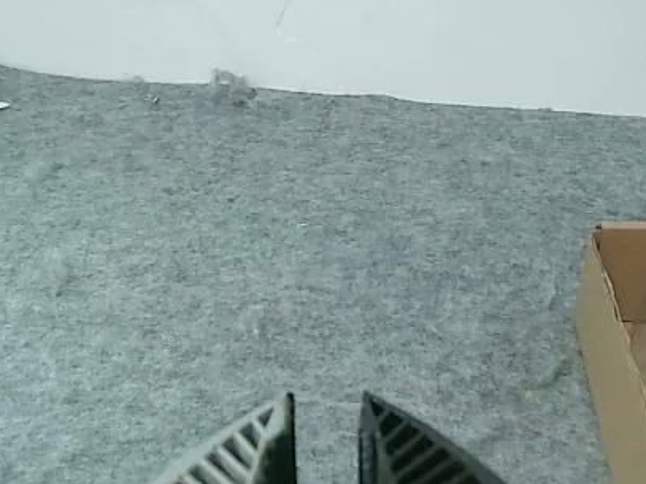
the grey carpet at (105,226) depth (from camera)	15.7 inches
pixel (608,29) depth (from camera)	17.1 inches
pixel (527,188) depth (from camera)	15.9 inches
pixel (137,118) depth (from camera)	19.4 inches
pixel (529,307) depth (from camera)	12.9 inches
